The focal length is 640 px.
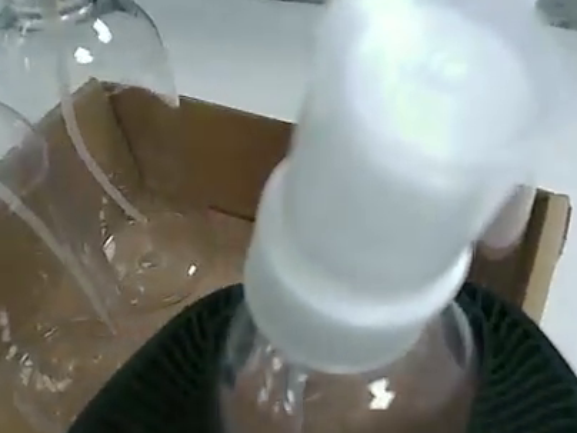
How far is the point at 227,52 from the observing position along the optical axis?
1.068 feet

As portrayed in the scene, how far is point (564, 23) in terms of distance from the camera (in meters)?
0.31

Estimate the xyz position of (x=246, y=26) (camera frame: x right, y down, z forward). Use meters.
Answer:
(-0.022, -0.099, 0.340)

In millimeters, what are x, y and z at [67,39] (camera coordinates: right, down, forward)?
(-53, -43, 164)

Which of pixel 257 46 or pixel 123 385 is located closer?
pixel 123 385

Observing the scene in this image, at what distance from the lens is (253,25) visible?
13.44 inches

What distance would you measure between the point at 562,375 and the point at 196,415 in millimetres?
56

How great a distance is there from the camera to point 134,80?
0.18m

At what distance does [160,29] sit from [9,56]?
0.603 feet

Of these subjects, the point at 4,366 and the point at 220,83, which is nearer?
the point at 4,366

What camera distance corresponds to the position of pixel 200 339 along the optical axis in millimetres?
111

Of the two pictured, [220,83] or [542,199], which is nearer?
[542,199]

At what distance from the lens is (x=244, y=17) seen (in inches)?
13.61

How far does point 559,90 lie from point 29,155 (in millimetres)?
234

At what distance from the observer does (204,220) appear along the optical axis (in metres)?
0.24

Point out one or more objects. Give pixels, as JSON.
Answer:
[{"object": "box", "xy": [183, 152]}, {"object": "topped spray bottle", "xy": [372, 233]}]

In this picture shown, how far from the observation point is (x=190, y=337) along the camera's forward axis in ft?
0.36

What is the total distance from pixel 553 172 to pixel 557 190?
0.036 ft
